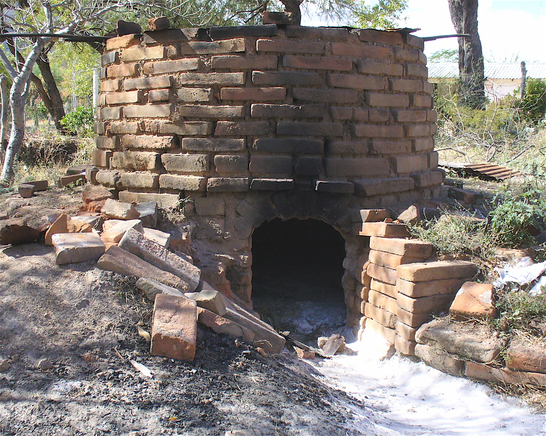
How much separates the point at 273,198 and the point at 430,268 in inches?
61.4

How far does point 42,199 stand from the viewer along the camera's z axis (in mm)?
5168

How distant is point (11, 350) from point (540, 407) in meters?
3.15

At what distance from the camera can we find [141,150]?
186 inches

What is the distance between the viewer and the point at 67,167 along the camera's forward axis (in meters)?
8.24

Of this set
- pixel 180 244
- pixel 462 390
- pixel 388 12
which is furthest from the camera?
pixel 388 12

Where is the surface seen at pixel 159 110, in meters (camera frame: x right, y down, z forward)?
(-1.08, -1.02, 4.52)

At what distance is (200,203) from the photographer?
4504 mm

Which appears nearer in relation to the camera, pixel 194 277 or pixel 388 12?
pixel 194 277

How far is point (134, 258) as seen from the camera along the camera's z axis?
3.34 meters

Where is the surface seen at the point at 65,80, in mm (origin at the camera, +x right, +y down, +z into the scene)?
(-14004, -9287, 32062)

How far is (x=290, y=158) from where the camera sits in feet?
14.4

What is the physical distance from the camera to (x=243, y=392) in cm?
255

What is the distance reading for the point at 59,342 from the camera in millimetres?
2609

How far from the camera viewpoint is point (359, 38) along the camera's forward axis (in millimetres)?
4516

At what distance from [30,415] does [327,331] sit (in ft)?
11.1

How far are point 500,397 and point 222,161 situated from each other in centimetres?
290

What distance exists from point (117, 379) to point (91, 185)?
307cm

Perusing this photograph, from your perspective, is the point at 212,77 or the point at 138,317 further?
the point at 212,77

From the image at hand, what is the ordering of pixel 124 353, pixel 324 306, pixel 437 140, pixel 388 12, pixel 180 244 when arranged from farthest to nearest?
pixel 388 12 → pixel 437 140 → pixel 324 306 → pixel 180 244 → pixel 124 353

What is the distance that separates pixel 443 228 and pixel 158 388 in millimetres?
2829

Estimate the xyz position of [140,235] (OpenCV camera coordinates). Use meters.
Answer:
(-0.98, 0.13, 3.52)

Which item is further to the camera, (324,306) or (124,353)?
(324,306)
